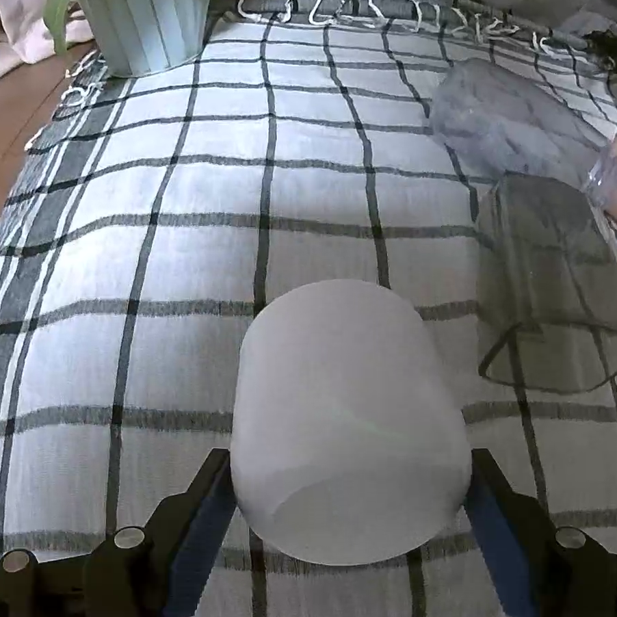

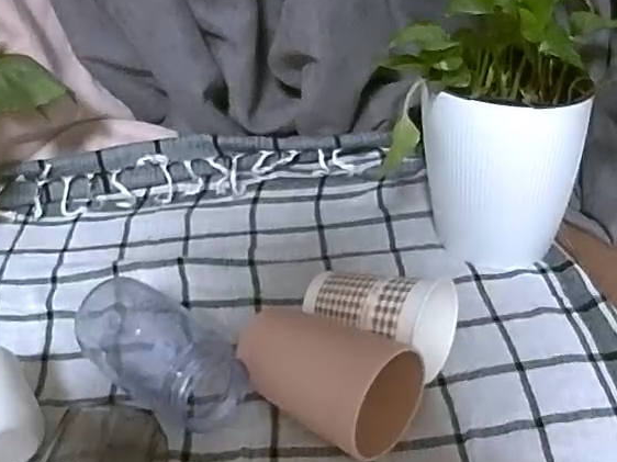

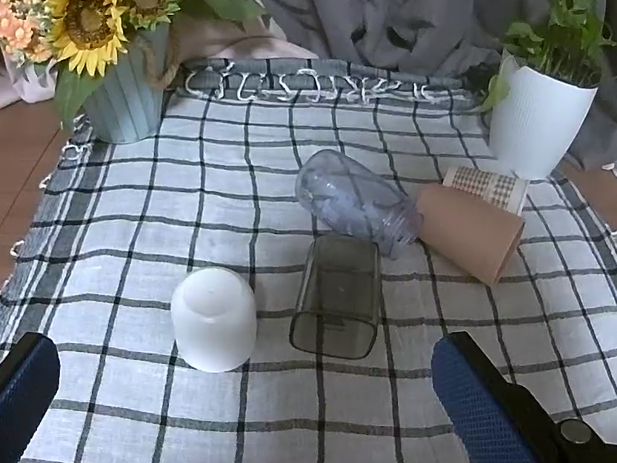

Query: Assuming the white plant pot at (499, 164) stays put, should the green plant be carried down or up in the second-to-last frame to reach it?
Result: down
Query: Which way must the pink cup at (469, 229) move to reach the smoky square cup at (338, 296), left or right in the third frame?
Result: left
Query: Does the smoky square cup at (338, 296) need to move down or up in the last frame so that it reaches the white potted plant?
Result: up
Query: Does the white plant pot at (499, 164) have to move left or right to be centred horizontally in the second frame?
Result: left
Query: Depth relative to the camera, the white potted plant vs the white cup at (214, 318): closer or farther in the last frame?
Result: farther
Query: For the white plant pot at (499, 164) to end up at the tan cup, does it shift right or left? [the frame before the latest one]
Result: left
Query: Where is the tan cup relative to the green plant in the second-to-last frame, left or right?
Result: left
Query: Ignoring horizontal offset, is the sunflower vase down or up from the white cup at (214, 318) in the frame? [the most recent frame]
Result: up
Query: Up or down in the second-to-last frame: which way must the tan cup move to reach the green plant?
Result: up
